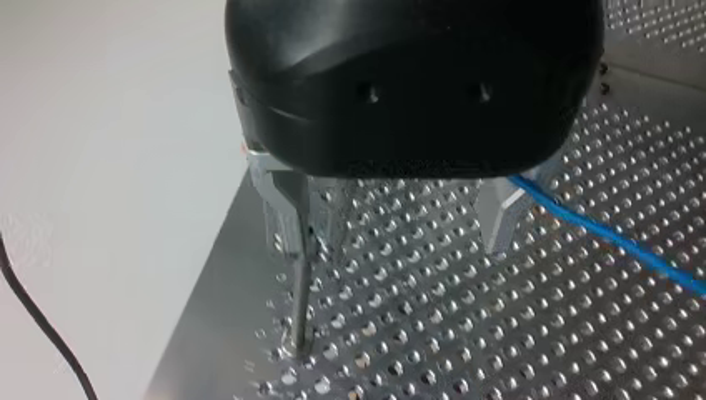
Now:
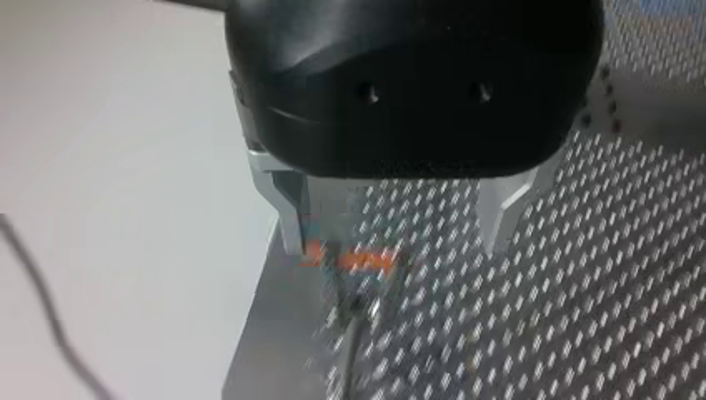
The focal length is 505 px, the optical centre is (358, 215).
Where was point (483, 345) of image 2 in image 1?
[471, 342]
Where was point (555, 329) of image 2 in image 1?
[547, 330]
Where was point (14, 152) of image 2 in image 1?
out of view
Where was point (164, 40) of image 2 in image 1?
out of view
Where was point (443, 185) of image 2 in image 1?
hidden
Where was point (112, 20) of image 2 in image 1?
out of view
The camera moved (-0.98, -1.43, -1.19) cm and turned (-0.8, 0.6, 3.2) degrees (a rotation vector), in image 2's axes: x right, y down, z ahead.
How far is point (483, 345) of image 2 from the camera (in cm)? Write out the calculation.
Match in image 1: (471, 342)
Lens distortion: small
With the camera's turn undone = (471, 342) rotated by (0.8, -0.6, -3.2) degrees = (472, 328)
Disparity in y = 328 - 345 = -17 px
Pixels from centre = 328 - 215 = 113 px
Depth = (focal length * move down - pixels from centre * move ahead) / disparity = (505 * (-1.43) - 113 * (-1.19)) / (-17) = (-722.15 - (-134.47)) / (-17) = -587.68 / (-17) = 34.6 cm
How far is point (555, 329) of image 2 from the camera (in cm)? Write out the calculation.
Match in image 1: (547, 330)
Lens distortion: small
With the camera's turn undone = (547, 330) rotated by (0.8, -0.6, -3.2) degrees = (546, 312)
Disparity in y = 312 - 329 = -17 px
Pixels from centre = 312 - 215 = 97 px
Depth = (focal length * move down - pixels from centre * move ahead) / disparity = (505 * (-1.43) - 97 * (-1.19)) / (-17) = (-722.15 - (-115.43)) / (-17) = -606.72 / (-17) = 35.7 cm
